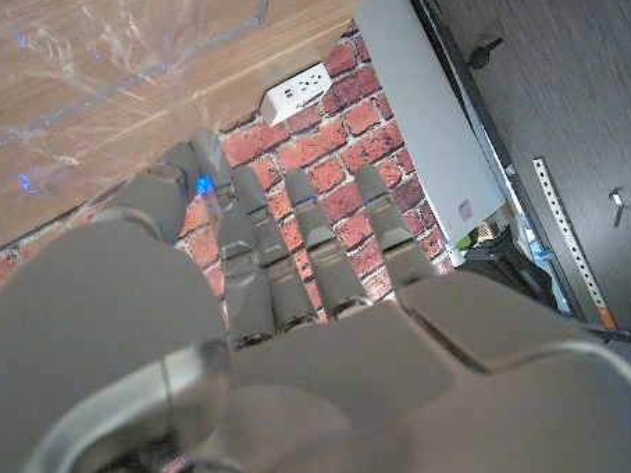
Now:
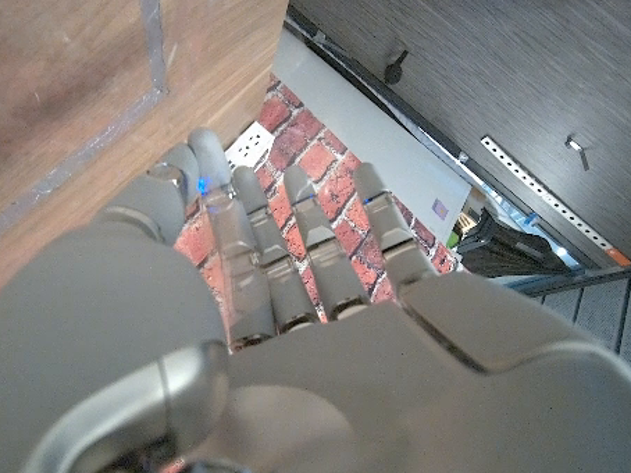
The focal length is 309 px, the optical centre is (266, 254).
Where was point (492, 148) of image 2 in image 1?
[541, 172]
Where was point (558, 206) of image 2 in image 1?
[574, 251]
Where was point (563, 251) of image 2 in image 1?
[561, 294]
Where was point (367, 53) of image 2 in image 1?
[463, 26]
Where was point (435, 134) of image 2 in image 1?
[494, 136]
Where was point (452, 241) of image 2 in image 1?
[463, 243]
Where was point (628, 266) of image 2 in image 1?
[611, 329]
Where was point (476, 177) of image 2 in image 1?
[513, 194]
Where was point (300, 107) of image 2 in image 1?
[367, 63]
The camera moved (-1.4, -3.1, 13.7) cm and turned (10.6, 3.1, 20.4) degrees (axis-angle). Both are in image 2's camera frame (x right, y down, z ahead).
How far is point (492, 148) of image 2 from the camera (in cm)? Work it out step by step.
Match in image 1: (541, 172)
Lens distortion: small, but non-square pixels can throw off triangulation
Depth ≈ 149.0 cm
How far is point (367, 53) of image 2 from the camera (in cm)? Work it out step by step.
Match in image 1: (463, 26)
Lens distortion: small, but non-square pixels can throw off triangulation
Depth ≈ 155.6 cm
